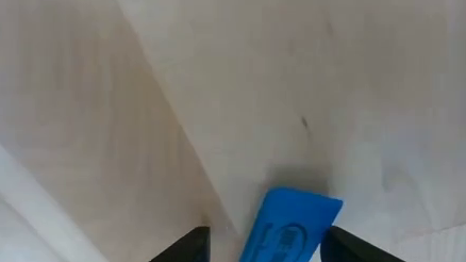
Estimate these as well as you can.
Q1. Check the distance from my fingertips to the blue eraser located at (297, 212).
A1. The blue eraser is 16 mm away.

